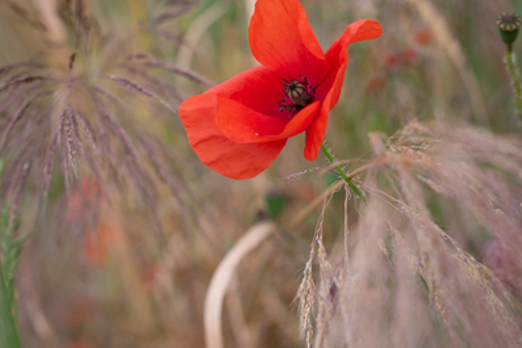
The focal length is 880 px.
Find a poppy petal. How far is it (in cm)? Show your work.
Position in the image: (221, 143)
Edges: (180, 107), (261, 171)
Size in pixels = √((261 − 180)² + (171 − 107)²) = 103 px
Real size ≈ 3.4 cm
Depth = focal length × real size ÷ size in pixels = 880 × 3.4 ÷ 103 = 29.0 cm
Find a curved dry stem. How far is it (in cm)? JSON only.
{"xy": [217, 335], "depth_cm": 36.3}
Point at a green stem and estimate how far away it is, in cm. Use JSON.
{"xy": [518, 93], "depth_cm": 31.0}
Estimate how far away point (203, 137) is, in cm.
28.7
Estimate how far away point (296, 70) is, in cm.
31.5
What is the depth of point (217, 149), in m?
0.29
